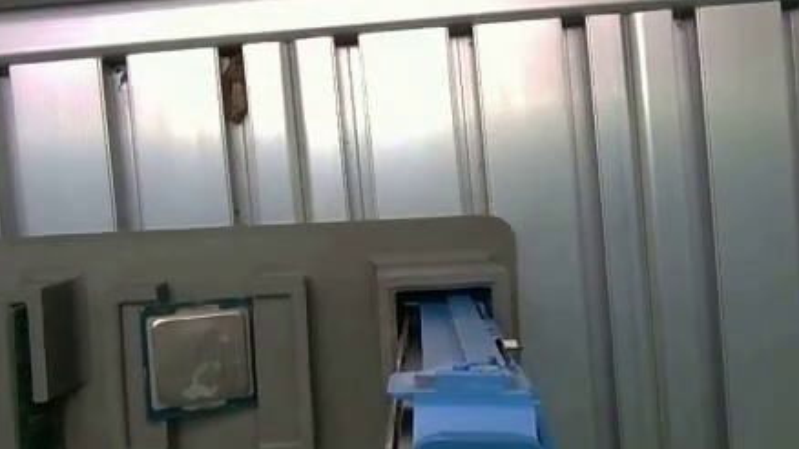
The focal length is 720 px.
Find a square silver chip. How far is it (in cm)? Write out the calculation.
Location: (197, 344)
Opposite edges: (149, 361), (251, 354)
Apparent span = √((251 − 149)² + (361 − 354)²) = 102 px
Actual span ≈ 3.2 cm
Depth = focal length × actual span ÷ apparent span = 720 × 3.2 ÷ 102 = 22.6 cm
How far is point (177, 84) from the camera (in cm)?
24.7
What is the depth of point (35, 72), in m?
0.244
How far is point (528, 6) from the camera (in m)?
0.251
